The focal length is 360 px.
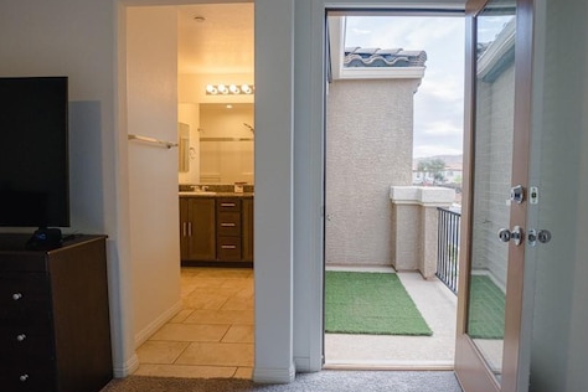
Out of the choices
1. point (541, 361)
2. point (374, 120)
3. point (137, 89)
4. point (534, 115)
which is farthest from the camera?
point (374, 120)

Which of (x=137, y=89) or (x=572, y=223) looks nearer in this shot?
(x=572, y=223)

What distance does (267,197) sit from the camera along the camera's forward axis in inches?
76.0

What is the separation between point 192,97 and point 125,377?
12.2ft

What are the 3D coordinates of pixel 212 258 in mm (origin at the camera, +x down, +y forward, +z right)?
(769, 4490, -973)

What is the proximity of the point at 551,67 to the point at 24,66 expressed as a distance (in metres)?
2.63

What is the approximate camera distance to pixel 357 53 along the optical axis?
441 cm

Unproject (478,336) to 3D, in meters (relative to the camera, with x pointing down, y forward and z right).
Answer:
(0.69, 1.68, 0.91)

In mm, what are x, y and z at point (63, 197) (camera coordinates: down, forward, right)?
(10, 1837, -1098)

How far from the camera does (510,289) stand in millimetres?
1269

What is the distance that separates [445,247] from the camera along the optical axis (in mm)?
3833

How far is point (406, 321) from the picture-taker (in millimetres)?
2711

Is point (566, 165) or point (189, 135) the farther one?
point (189, 135)

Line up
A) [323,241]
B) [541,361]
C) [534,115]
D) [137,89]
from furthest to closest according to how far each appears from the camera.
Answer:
[137,89] > [323,241] > [541,361] > [534,115]

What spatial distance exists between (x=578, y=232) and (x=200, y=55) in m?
3.97

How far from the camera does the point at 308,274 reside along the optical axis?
2.04 m

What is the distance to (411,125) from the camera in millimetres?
4278

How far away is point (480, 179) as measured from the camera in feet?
5.61

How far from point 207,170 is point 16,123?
3.19 meters

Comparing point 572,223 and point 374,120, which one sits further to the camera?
point 374,120

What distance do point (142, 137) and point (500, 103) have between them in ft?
6.95

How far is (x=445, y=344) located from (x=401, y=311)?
573 mm

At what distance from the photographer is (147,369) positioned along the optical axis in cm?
220
